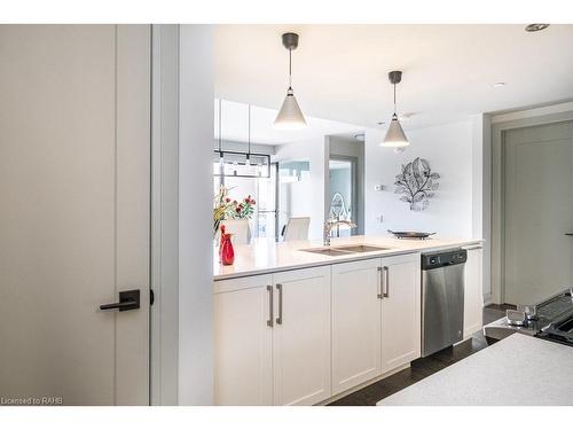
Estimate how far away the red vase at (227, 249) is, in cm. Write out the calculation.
Edges: (227, 232), (227, 266)
Real size ≈ 17.9 cm
Apparent size = 266 − 232 = 34 px
Focal length ≈ 350 px
Depth = focal length × real size / apparent size = 350 × 17.9 / 34 = 184.3 cm
